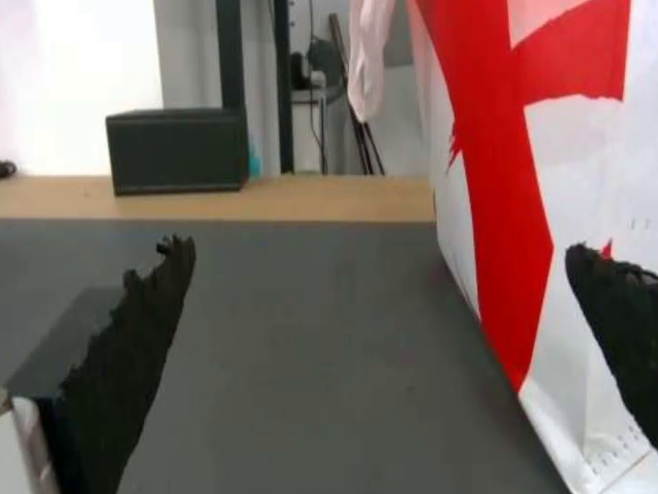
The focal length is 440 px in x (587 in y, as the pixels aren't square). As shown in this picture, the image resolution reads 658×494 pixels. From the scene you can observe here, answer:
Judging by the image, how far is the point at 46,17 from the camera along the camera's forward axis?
0.834 metres

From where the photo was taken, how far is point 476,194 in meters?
0.238

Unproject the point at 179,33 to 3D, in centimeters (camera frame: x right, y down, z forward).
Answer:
(-30.1, -32.2, 90.0)

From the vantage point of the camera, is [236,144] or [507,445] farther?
[236,144]

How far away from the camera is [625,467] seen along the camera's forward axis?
211 mm

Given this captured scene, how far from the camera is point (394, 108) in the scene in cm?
291.8

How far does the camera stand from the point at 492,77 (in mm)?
211

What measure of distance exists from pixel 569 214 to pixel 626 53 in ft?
0.173

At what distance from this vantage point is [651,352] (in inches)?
3.59

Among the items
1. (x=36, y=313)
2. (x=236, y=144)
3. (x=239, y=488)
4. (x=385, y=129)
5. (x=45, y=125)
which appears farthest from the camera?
(x=385, y=129)

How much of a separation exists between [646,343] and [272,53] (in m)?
1.547

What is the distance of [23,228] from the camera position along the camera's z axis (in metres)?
0.567

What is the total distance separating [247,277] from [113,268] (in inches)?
5.37

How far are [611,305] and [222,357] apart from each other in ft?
0.898

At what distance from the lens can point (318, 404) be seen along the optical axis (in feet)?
0.951

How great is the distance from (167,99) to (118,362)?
852 mm

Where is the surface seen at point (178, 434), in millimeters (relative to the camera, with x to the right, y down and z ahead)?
(-91, 85, 268)

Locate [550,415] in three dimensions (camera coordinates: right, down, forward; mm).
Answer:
(112, 64, 219)

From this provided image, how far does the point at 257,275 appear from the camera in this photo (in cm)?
44.0

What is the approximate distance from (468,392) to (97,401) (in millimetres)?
261

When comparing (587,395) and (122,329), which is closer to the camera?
(122,329)

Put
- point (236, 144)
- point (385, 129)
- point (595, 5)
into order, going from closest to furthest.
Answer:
point (595, 5)
point (236, 144)
point (385, 129)

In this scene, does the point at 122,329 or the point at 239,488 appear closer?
the point at 122,329
